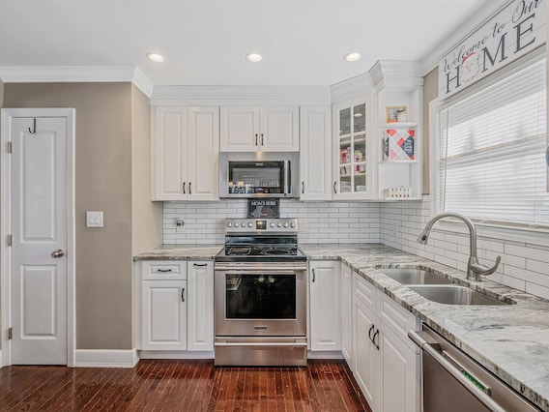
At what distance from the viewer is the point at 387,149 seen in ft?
8.46

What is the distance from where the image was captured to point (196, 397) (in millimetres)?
2152

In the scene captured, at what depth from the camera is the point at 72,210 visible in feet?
8.14

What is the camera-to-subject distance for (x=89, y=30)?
1949mm

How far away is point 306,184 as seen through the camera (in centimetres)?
303

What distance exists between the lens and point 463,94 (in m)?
2.07

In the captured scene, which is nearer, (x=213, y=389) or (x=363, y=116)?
(x=213, y=389)

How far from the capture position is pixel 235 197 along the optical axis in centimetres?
291

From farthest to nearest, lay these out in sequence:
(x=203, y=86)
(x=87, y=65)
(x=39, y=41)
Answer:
1. (x=203, y=86)
2. (x=87, y=65)
3. (x=39, y=41)

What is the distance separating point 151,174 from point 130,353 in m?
1.61

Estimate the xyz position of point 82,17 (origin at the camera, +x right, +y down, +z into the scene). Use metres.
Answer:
(-1.18, -1.16, 1.82)

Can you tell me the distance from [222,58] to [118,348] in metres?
2.53

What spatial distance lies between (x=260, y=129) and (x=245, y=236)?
1.11 m

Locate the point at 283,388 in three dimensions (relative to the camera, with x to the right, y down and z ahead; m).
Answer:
(0.07, 1.36, 2.27)

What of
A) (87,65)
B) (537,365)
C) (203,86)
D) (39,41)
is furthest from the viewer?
(203,86)

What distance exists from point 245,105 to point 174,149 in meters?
0.81

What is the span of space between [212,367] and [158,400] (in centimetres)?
54

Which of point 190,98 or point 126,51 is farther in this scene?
point 190,98

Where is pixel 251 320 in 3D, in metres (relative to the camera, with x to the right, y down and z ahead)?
(-0.20, 0.97, 2.57)

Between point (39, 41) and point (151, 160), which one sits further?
point (151, 160)

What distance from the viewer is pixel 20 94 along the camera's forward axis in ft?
8.15

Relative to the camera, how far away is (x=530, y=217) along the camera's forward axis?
1.57 m

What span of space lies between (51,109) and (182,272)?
5.77 ft
